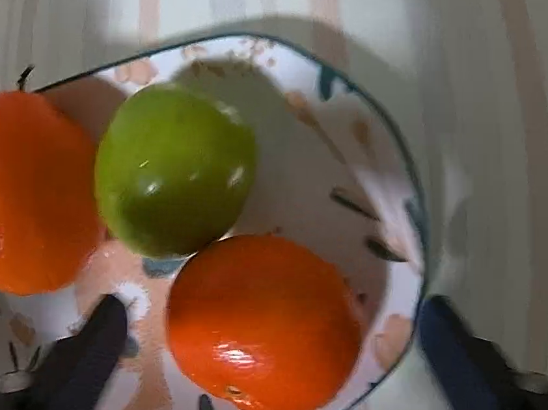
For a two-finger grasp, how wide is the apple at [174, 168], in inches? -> Best guess: 1.9 in.
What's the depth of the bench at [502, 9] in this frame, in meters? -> 0.134 m, roughly.
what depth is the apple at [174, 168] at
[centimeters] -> 10.9 cm or so.
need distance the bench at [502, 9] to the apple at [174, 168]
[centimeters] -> Roughly 14.2 cm in a straight line.
